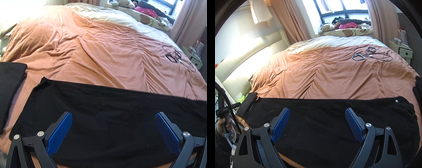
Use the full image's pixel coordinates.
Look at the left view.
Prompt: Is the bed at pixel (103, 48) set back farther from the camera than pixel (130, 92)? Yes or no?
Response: yes

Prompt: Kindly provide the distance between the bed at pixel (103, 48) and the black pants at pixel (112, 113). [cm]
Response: about 35.5cm

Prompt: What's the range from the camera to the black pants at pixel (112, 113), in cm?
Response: about 28.2cm

